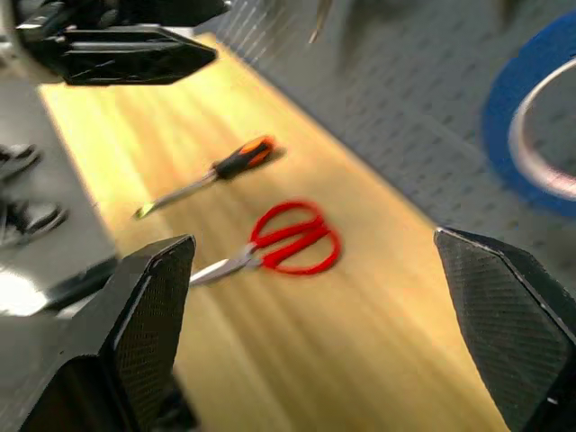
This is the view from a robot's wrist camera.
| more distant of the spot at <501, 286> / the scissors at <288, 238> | scissors at <288, 238> |
